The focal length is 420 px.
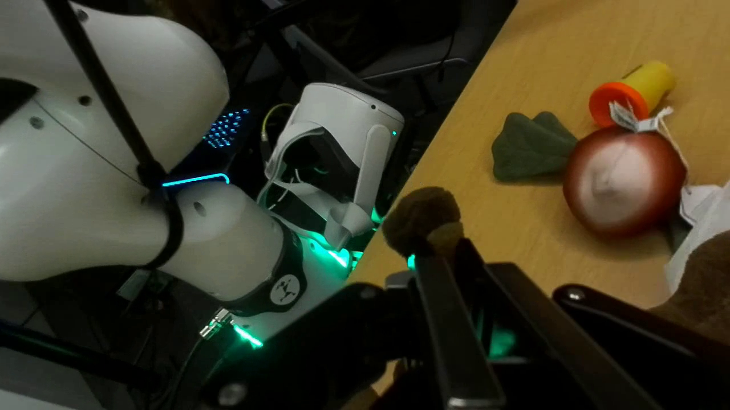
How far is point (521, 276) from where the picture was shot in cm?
13.0

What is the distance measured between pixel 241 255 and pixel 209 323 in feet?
0.664

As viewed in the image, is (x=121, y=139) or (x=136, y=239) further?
(x=136, y=239)

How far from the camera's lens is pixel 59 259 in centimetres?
31.7

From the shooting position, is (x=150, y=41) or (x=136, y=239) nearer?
(x=150, y=41)

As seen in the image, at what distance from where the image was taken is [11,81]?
301 mm

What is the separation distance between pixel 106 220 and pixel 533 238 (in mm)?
350

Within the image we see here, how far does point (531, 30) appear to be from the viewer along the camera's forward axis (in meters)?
0.525

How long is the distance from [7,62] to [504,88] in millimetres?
452

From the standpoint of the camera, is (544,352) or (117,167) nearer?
(544,352)

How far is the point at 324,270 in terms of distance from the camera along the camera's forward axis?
20.26 inches

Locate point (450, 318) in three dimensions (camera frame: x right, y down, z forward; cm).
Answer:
(2.0, 2.7, 10.0)

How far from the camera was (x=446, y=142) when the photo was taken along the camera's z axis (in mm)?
479

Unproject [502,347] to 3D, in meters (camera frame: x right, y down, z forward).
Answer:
(0.038, 0.040, 0.118)

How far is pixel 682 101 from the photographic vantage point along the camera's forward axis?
372mm

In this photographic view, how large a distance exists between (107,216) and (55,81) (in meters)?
0.103

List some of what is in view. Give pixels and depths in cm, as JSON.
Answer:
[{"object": "moose toy", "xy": [422, 218], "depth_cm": 15.1}]

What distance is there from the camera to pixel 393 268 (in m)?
0.408
